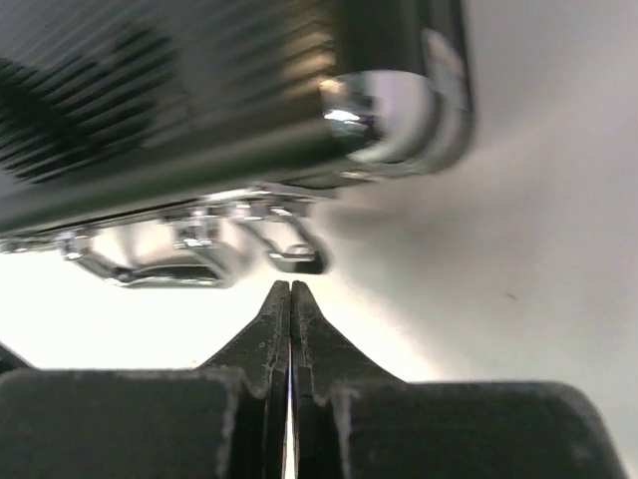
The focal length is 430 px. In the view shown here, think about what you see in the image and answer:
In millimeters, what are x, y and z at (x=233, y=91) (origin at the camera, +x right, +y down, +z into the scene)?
(-20, -34, 97)

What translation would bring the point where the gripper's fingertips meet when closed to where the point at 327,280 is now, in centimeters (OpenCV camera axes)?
(1.3, -0.1, 1.6)

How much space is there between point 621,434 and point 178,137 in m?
0.142

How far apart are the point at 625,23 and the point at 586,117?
23mm

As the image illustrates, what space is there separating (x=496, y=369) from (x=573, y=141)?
0.070 m

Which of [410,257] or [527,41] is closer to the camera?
[527,41]

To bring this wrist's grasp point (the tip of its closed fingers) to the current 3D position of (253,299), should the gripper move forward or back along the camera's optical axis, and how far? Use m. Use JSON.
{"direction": "forward", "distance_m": 0.037}

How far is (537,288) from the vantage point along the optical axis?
0.415 ft

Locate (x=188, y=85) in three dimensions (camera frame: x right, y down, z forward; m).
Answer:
(-0.032, -0.038, 0.105)

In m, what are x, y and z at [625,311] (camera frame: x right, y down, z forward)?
(0.080, 0.019, 0.116)

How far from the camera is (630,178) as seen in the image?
11.3 cm

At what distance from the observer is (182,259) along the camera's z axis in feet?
0.684

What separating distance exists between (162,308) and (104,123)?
0.394ft

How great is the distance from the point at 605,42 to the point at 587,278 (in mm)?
61

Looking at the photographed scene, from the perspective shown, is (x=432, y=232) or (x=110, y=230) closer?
(x=432, y=232)

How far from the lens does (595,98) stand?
0.378 ft

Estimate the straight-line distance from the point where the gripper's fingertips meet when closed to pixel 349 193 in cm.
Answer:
4.0

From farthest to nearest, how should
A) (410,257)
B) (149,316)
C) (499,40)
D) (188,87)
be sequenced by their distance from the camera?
(149,316) > (410,257) > (499,40) > (188,87)

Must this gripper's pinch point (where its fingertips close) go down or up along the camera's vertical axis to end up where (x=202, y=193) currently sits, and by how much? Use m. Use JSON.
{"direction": "up", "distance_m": 0.029}

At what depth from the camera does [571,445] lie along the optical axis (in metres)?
0.031

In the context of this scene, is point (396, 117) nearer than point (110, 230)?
Yes

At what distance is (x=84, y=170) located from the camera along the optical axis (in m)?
0.135

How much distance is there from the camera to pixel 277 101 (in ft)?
0.296

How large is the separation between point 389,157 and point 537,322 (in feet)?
0.248

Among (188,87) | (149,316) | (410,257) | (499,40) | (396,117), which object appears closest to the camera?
(396,117)

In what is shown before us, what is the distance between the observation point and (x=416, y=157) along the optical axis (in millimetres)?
92

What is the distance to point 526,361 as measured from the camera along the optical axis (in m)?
0.130
